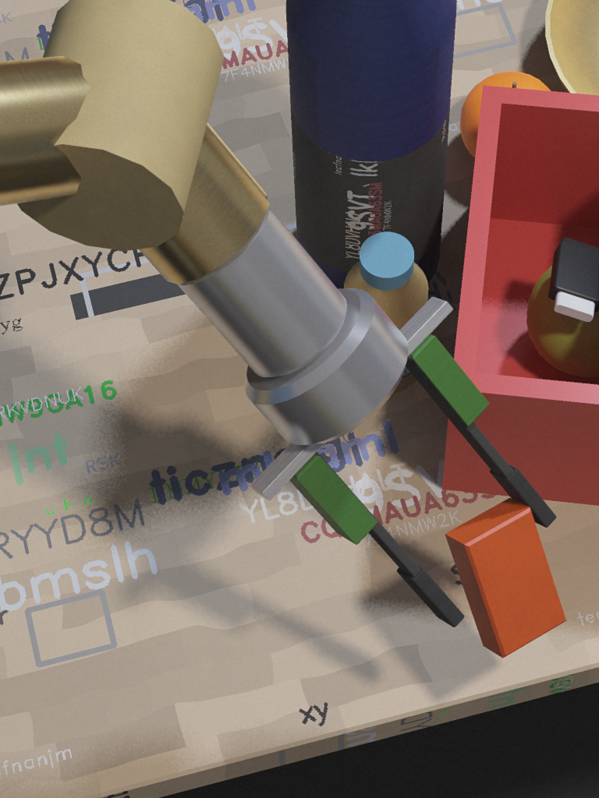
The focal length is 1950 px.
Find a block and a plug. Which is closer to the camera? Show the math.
Block: at (505, 577), depth ≈ 95.8 cm
Plug: at (575, 280), depth ≈ 108.0 cm
Compare the depths: 95.8 < 108.0
Answer: block
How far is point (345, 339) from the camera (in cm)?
86.7
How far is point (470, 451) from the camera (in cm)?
107.9
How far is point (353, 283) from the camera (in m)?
1.085
